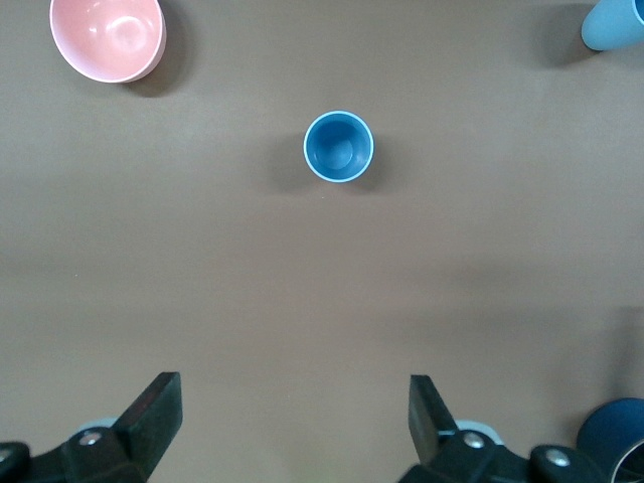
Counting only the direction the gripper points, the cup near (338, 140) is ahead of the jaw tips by 0.388m.
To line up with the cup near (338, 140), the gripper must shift right.
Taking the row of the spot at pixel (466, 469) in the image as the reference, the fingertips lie above it.
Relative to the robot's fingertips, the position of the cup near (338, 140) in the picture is higher.
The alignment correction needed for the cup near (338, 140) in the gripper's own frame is 0.034m right and 0.156m up.
